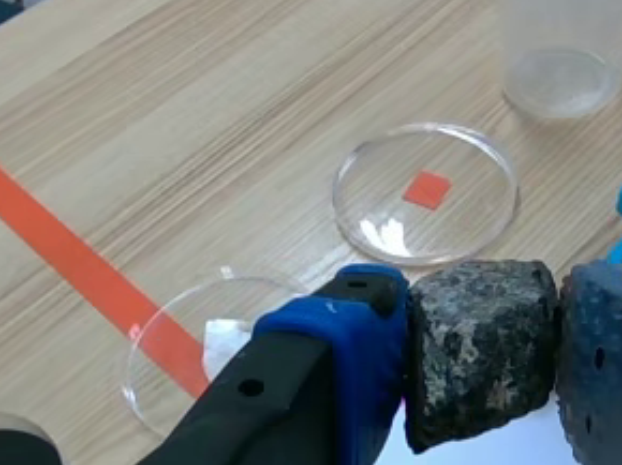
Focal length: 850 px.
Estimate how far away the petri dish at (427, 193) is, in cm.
43.0
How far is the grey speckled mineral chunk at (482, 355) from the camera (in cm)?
14.6
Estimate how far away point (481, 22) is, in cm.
50.3
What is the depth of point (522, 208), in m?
0.415
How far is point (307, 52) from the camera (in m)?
0.497
